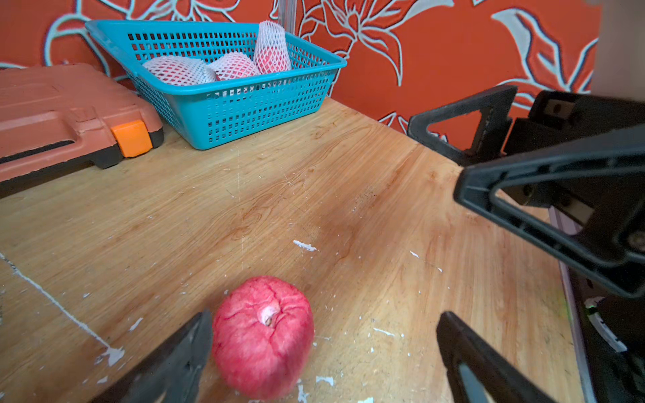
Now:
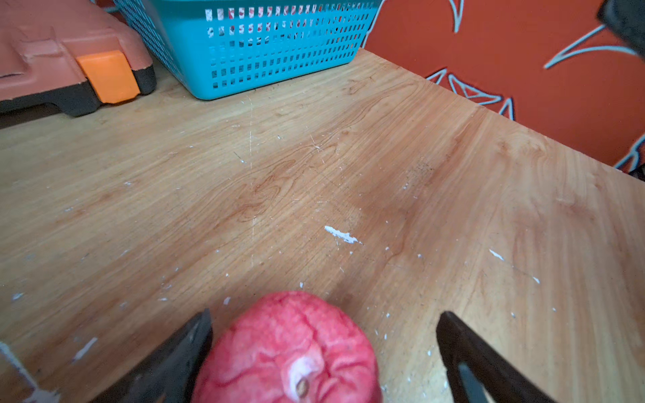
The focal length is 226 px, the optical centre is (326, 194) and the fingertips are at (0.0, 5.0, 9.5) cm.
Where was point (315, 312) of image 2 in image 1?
[275, 283]
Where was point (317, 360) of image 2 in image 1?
[276, 307]
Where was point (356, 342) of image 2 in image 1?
[297, 297]
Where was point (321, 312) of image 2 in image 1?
[279, 284]
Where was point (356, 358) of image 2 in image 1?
[297, 304]
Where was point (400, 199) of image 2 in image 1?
[349, 219]
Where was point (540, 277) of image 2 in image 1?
[443, 267]
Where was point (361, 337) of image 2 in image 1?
[301, 295]
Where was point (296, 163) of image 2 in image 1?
[273, 195]
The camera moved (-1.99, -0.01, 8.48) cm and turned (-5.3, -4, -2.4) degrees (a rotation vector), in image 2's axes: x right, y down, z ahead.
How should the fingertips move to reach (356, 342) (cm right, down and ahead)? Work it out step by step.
Same point in image 1: (297, 297)
Lens distortion: small
Corrected for the turn = (297, 297) rotated by (5.3, 4, 2.4) degrees = (310, 271)
Parallax in y = 271 - 342 = -71 px
Pixels from centre = 271 - 194 = 77 px
Depth = (focal length × move down - pixels from centre × move ahead) / parallax = (226 × (-0.01) - 77 × 8.48) / (-71) = (-2.26 - 652.96) / (-71) = -655.22 / (-71) = 9.2 cm
Right of the camera ≈ 1.2 cm
Down from the camera ≈ 5.7 cm
From the fingertips = (right, down, depth) - fingertips = (1.2, 5.7, 9.2) - (0.0, 5.0, 9.5) = (1.2, 0.7, -0.3) cm
Is that point where the fingertips would close? yes
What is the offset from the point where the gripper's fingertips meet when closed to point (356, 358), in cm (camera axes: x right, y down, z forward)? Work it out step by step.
Same point in image 1: (297, 304)
Lens distortion: small
Corrected for the turn = (297, 304) rotated by (5.3, 4, 2.4) degrees = (310, 278)
Parallax in y = 278 - 358 = -80 px
Pixels from centre = 278 - 194 = 84 px
Depth = (focal length × move down - pixels from centre × move ahead) / parallax = (226 × (-0.01) - 84 × 8.48) / (-80) = (-2.26 - 712.32) / (-80) = -714.58 / (-80) = 8.9 cm
Right of the camera ≈ 1.2 cm
Down from the camera ≈ 6.0 cm
From the fingertips = (right, down, depth) - fingertips = (1.2, 6.0, 8.9) - (0.0, 5.0, 9.5) = (1.2, 1.0, -0.6) cm
Is that point where the fingertips would close? yes
